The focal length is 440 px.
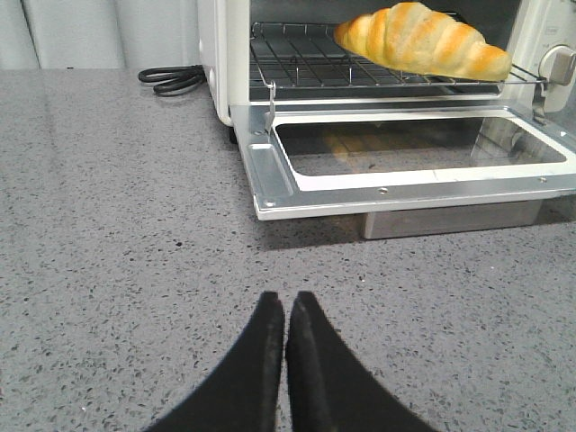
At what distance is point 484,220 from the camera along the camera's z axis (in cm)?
31.3

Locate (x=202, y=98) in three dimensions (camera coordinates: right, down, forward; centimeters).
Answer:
(-10.2, -11.9, 52.9)

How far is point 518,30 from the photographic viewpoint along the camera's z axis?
0.430 m

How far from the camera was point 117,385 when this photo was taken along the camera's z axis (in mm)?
201

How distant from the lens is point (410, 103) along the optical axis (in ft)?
1.387

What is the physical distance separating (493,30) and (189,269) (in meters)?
0.399

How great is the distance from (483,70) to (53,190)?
13.84 inches

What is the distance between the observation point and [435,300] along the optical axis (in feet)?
0.843

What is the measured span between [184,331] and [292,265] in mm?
79

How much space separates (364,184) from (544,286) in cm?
12.3

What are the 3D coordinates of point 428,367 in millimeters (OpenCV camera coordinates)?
(68, 82, 217)

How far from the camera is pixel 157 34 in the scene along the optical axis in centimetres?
61.9

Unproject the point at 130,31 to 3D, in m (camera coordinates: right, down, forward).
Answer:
(-0.215, -0.227, 0.611)

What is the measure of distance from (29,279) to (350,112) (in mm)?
276

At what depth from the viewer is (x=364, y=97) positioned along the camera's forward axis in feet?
1.397

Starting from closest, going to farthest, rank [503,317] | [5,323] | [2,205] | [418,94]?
[5,323] < [503,317] < [2,205] < [418,94]

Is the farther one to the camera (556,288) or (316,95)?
(316,95)

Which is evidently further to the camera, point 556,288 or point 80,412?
point 556,288

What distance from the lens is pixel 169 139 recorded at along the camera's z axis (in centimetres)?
42.7

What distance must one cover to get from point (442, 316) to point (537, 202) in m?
0.128

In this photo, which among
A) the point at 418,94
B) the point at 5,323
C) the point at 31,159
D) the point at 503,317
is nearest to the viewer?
the point at 5,323

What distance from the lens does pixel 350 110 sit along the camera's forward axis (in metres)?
0.401

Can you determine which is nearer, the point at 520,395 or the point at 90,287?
the point at 520,395
